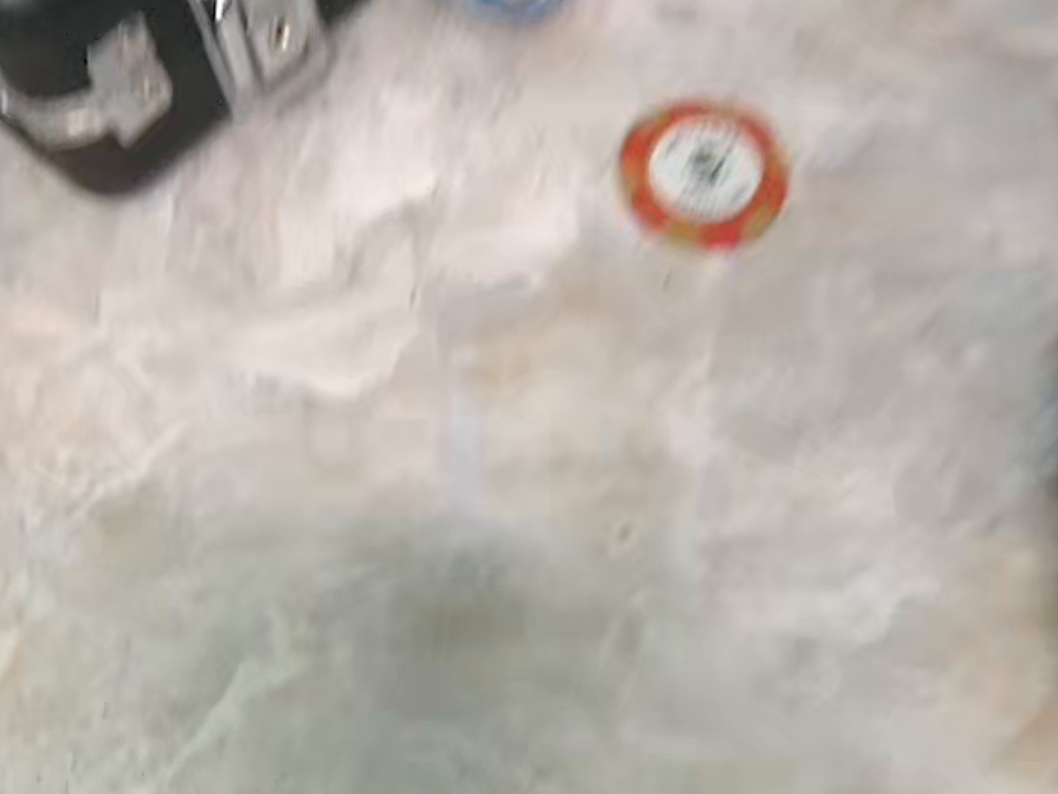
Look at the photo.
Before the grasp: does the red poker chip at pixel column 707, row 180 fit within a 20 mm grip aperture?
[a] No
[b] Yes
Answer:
[a] No
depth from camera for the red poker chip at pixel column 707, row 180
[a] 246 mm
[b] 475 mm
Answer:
[a] 246 mm
